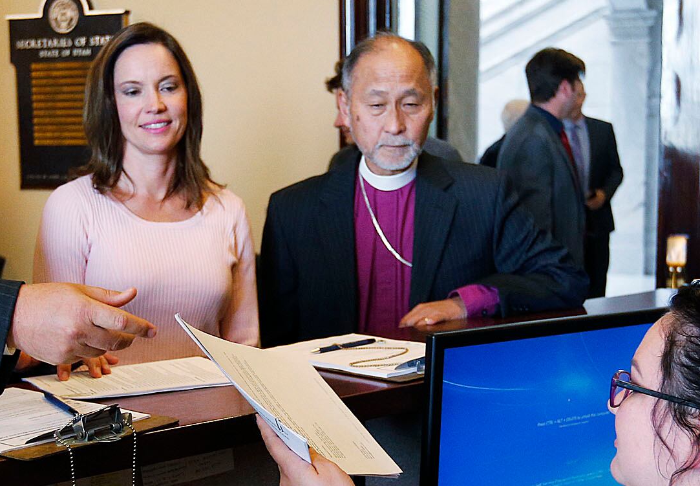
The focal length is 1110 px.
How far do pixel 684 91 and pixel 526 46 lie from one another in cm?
616

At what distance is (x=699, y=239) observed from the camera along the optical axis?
11.6 feet

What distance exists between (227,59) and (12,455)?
9.58ft

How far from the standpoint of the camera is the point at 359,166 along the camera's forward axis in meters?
2.66

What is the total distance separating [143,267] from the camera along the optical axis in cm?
225

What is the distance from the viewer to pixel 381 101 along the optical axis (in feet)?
8.42

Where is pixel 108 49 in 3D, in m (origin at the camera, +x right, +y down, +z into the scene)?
(-0.51, -0.41, 2.39)

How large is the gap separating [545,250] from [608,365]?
107 cm

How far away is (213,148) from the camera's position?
3859 millimetres

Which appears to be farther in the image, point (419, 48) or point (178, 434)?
point (419, 48)

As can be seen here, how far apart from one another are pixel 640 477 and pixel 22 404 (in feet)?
2.16

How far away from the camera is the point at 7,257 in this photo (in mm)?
4228

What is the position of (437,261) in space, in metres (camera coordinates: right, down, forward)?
(0.20, 0.04, 2.54)

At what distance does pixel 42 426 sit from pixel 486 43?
861 cm

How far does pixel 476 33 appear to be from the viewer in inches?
264

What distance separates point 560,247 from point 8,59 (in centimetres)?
242

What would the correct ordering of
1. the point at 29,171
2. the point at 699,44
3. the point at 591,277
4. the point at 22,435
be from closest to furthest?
the point at 22,435 < the point at 699,44 < the point at 29,171 < the point at 591,277

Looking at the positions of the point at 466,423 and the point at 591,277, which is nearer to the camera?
the point at 466,423

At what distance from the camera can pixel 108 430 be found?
107 centimetres

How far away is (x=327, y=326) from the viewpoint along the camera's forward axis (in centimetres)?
255

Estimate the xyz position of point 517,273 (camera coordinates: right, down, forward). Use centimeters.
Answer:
(38, 7, 258)

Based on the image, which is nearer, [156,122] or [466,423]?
[466,423]

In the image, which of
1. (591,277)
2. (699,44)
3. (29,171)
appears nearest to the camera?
(699,44)
